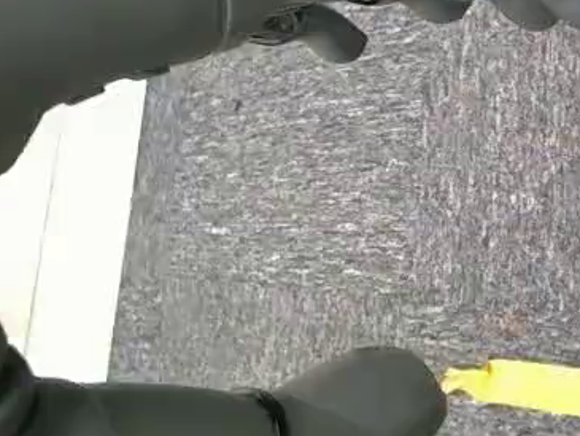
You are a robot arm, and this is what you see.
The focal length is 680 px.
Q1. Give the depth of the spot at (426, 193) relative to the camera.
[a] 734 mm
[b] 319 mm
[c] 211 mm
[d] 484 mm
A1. a

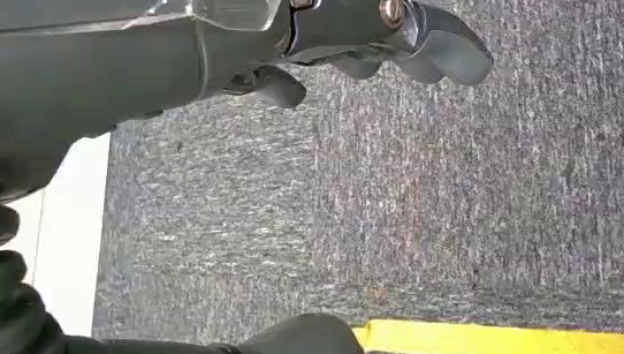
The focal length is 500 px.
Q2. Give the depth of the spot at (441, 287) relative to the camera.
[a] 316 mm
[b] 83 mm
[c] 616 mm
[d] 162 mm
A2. c

